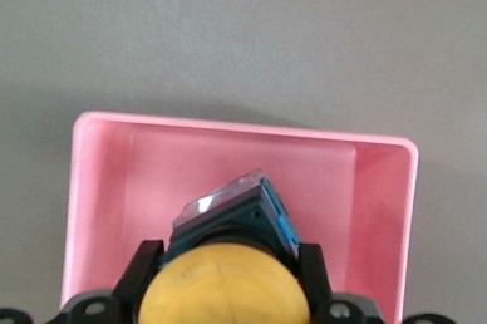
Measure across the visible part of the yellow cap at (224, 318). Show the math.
Actual size ≈ 3.9 cm
Opposite edges: (138, 318), (309, 318)
Size in pixels = 309 - 138 = 171 px
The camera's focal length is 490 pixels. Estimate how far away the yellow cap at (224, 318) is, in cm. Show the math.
Depth = focal length * actual size / size in pixels = 490 * 3.9 / 171 = 11.2 cm
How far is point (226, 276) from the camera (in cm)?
10.7
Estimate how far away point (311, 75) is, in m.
0.274
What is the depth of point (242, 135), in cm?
26.9
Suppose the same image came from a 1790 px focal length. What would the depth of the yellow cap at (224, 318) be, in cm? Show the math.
Depth = focal length * actual size / size in pixels = 1790 * 3.9 / 171 = 40.8 cm
